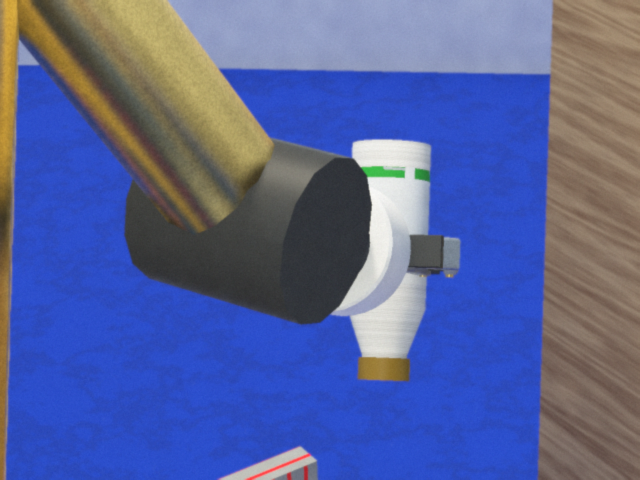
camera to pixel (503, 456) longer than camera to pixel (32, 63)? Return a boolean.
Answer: false
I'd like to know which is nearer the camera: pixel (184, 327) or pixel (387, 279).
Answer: pixel (387, 279)
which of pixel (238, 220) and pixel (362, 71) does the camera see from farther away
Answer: pixel (362, 71)
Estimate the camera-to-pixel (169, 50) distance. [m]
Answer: 0.76
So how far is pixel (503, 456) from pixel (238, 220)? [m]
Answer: 2.17
